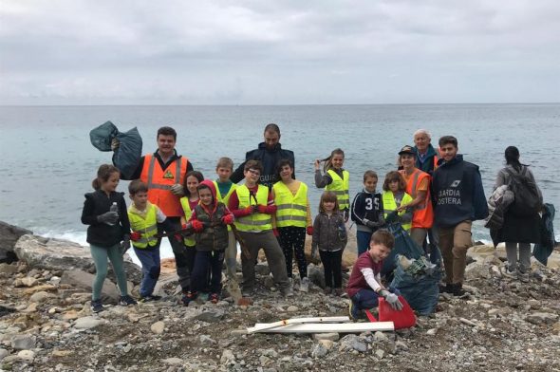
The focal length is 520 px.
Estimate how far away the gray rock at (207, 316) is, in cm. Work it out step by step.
Endpoints: (194, 317), (224, 317)
Physical size ≈ 36.6 cm
Size in the image = 224 - 194 = 30 px
Distance from the camera = focal length × physical size / size in the image = 520 × 36.6 / 30 = 634.4 cm
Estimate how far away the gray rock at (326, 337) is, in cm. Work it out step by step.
Endpoints: (313, 337), (339, 337)
Physical size ≈ 29.2 cm
Size in the image = 339 - 313 = 26 px
Distance from the camera = focal length × physical size / size in the image = 520 × 29.2 / 26 = 584.0 cm
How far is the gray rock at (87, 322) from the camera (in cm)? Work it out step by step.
Endpoints: (73, 325), (105, 321)
Physical size ≈ 38.7 cm
Size in the image = √((105 - 73)² + (325 - 321)²) = 32 px
Distance from the camera = focal length × physical size / size in the image = 520 × 38.7 / 32 = 628.9 cm
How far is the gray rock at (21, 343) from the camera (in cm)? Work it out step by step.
Endpoints: (10, 343), (36, 341)
Physical size ≈ 27.6 cm
Size in the image = √((36 - 10)² + (343 - 341)²) = 26 px
Distance from the camera = focal length × physical size / size in the image = 520 × 27.6 / 26 = 552.0 cm
